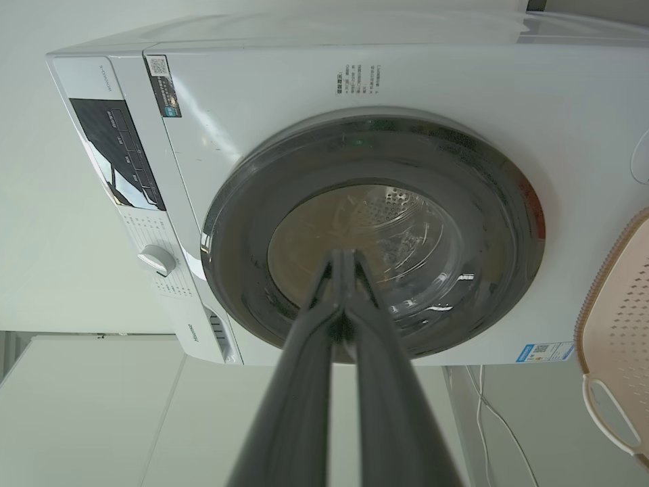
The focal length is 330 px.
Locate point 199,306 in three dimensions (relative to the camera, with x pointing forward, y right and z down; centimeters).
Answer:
(60.0, -22.3, 11.1)

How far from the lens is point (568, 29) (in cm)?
40.4

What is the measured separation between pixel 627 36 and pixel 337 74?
1.214ft

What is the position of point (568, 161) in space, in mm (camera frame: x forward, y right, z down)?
(410, 313, -106)

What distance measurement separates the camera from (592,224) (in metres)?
0.467

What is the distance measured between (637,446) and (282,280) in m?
0.548

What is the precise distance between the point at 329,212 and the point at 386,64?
223 mm

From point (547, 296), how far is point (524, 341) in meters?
0.132

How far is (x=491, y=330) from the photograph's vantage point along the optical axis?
61.6cm

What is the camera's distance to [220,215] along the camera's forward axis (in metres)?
0.406

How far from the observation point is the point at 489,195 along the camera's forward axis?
1.310ft

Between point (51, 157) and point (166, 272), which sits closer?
point (166, 272)

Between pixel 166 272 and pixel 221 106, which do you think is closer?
pixel 221 106

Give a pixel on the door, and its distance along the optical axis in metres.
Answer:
(503, 209), 0.409 metres

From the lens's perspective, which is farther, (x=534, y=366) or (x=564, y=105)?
(x=534, y=366)

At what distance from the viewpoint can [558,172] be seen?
418mm

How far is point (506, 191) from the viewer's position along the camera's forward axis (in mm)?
392

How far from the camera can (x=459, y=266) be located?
524mm
